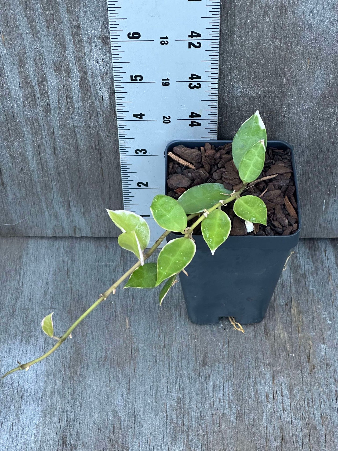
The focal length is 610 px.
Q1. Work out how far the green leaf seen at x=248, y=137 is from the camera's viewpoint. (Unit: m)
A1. 0.276

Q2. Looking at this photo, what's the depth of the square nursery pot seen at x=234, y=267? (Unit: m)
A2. 0.288

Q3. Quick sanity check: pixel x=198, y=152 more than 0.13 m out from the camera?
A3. yes

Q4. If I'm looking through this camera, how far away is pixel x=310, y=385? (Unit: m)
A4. 0.307

